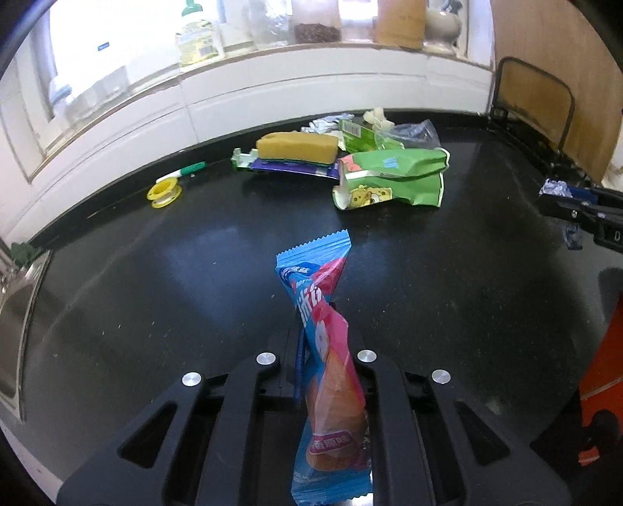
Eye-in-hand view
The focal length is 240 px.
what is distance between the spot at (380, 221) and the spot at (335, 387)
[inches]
Measured in 3D, the distance from the spot at (380, 221) to the spot at (335, 387) is 8.0 inches.

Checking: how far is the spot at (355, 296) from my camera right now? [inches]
The range from the camera to the spot at (355, 296) is 7.8 inches.

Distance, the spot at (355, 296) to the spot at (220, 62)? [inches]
The spot at (220, 62) lies at a distance from the spot at (355, 296) of about 14.9 inches.

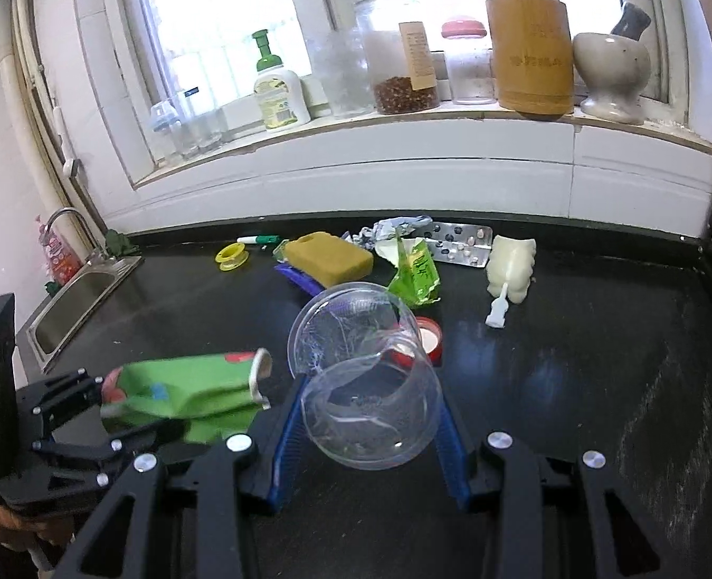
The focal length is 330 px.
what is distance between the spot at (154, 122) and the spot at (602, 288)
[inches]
Measured in 3D, the distance from the spot at (154, 122) to the spot at (602, 288) is 32.2 inches.

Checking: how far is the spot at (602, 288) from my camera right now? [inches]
The range from the camera to the spot at (602, 288) is 11.5 inches.

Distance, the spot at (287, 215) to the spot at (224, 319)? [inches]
The spot at (224, 319) lies at a distance from the spot at (287, 215) of about 8.0 inches.

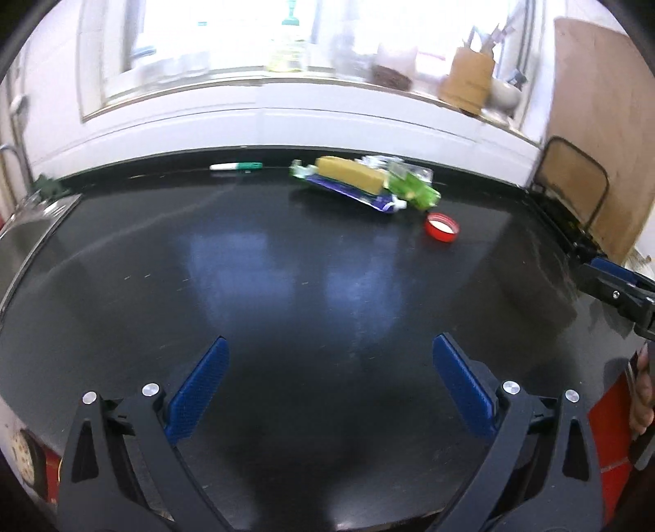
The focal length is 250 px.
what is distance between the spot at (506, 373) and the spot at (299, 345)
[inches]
Measured in 3D, the distance from the spot at (506, 373) to the spot at (299, 345) is 8.2 inches.

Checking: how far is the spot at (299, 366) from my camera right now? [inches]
The range from the camera to the spot at (299, 366) is 7.5 inches.

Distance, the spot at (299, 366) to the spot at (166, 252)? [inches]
The spot at (166, 252) lies at a distance from the spot at (299, 366) of about 8.3 inches.

